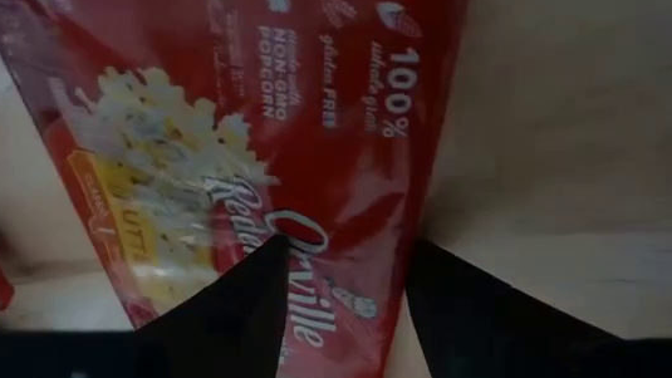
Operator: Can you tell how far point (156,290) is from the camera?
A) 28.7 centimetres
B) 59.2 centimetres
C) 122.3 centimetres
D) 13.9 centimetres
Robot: D)
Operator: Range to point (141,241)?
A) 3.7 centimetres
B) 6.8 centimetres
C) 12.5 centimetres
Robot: C)
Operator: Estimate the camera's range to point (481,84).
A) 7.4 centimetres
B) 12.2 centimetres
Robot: A)
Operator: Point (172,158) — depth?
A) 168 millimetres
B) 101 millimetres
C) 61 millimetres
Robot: B)
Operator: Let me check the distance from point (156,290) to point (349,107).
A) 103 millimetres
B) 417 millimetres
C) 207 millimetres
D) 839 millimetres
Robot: A)
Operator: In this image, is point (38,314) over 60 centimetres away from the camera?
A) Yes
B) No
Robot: B)
